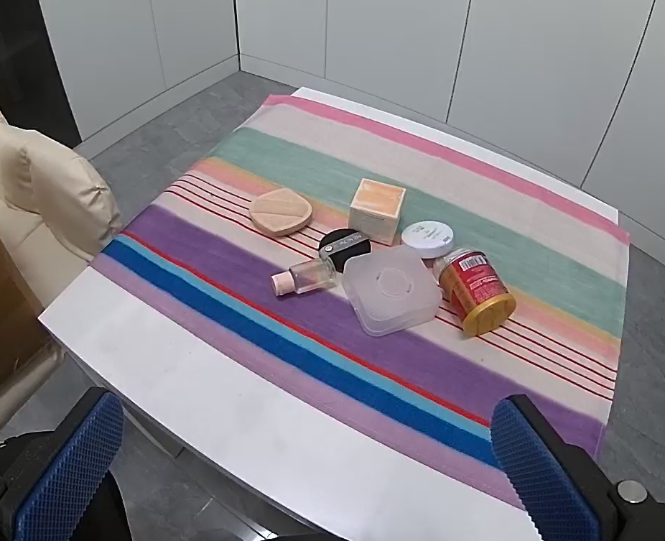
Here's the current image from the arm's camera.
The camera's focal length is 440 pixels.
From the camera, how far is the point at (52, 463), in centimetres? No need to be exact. 7
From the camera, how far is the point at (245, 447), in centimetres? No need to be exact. 34
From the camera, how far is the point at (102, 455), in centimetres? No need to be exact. 9
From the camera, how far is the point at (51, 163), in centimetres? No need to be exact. 46
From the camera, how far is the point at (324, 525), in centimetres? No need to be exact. 30
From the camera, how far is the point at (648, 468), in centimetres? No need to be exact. 75
